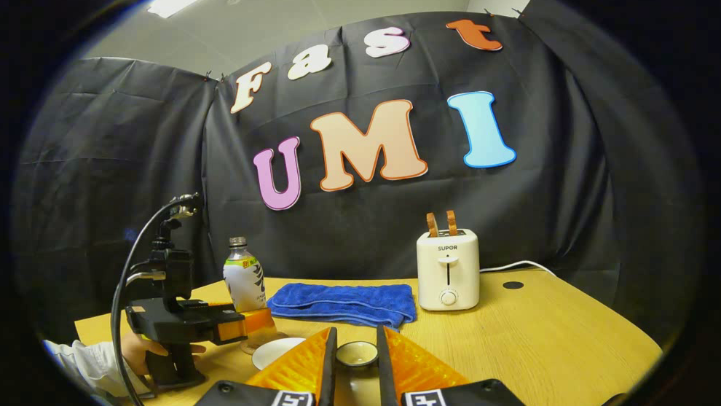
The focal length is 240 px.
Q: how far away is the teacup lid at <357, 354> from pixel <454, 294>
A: 35.0cm.
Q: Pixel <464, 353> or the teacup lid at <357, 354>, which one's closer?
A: The teacup lid at <357, 354>.
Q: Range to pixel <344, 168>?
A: 82.9cm.
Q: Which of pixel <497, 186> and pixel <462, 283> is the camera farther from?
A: Pixel <497, 186>.
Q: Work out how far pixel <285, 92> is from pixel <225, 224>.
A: 80.2cm.
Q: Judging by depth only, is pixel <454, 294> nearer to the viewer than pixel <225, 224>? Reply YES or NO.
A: YES.
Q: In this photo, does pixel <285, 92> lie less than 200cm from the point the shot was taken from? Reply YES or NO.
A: YES.
